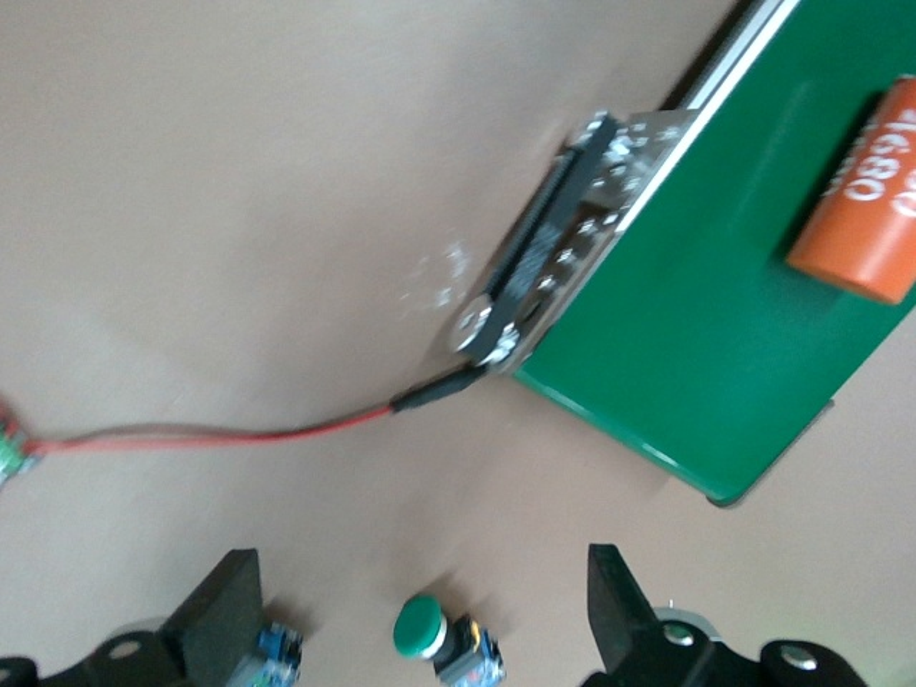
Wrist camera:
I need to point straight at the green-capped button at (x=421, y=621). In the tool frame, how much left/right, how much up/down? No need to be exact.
Shift 2cm to the left and 13cm down.
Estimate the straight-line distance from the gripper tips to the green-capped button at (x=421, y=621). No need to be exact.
The green-capped button at (x=421, y=621) is 22cm away.
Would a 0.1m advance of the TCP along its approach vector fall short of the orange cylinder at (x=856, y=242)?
No
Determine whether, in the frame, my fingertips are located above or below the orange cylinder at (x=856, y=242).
The fingertips appear below the orange cylinder at (x=856, y=242) in the frame.
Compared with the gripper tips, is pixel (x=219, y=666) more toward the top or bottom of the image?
Pixel (x=219, y=666) is nearer the bottom of the image than the gripper tips.
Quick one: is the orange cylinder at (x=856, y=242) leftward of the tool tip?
No
